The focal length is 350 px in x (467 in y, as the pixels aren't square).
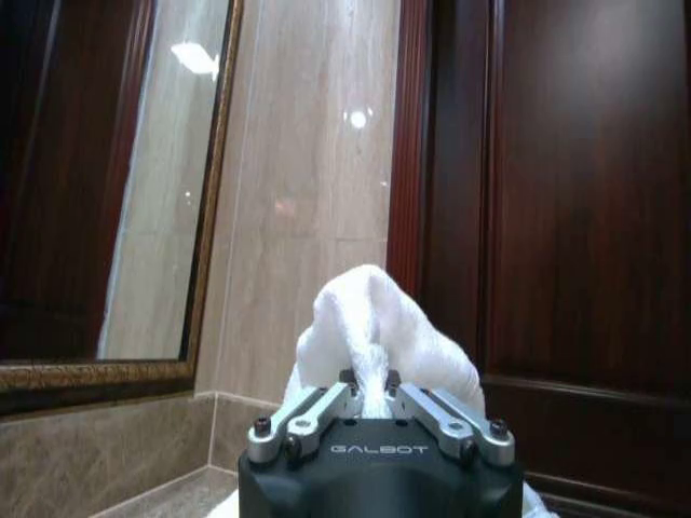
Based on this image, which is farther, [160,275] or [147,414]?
[160,275]

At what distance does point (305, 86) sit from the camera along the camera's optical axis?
0.893m

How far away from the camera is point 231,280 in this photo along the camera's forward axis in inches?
33.32

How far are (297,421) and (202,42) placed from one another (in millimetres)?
1076

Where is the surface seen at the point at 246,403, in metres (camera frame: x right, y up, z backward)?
(-0.227, -0.231, -0.774)

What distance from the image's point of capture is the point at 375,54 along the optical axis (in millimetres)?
853

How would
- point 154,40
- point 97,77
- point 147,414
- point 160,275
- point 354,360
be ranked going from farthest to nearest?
point 97,77
point 154,40
point 160,275
point 147,414
point 354,360

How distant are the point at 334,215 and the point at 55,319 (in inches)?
36.18

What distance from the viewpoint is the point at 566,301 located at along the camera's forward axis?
73.4cm

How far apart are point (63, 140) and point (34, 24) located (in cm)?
42.2

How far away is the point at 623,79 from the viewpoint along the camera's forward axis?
0.766 metres

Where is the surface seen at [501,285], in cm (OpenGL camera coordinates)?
(33.1, -3.7, -77.4)

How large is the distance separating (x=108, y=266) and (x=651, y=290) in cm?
126.6

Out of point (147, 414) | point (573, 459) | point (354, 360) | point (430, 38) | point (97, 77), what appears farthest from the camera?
point (97, 77)

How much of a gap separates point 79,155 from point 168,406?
881 millimetres

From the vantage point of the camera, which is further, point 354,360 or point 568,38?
point 568,38

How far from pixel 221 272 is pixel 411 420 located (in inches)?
29.87

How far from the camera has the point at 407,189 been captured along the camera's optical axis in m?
0.740

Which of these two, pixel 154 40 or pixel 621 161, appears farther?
pixel 154 40

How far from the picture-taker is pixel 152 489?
63.2cm

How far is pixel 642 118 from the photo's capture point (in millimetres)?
744

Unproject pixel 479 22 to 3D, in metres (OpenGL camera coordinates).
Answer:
(0.324, 0.451, -0.880)

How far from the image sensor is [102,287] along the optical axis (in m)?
0.934
